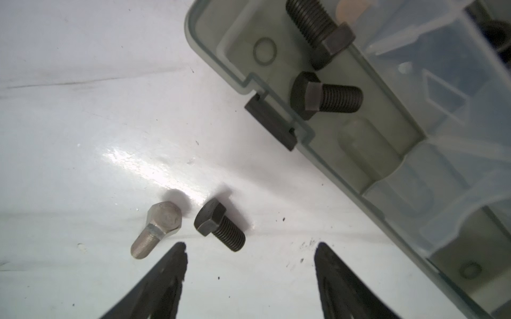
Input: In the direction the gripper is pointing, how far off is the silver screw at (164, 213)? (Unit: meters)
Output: 0.040 meters forward.
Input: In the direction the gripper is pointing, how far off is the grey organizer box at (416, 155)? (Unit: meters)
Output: 0.056 meters forward.
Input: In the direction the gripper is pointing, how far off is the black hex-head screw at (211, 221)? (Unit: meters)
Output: 0.029 meters forward.
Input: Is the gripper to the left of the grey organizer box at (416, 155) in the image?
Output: Yes.
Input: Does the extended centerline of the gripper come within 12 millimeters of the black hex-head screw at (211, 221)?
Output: No.
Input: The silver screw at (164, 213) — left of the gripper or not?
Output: Yes.
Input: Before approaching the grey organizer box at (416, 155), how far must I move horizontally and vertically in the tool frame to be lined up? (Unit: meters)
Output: 0.123 meters right; 0.027 meters up.
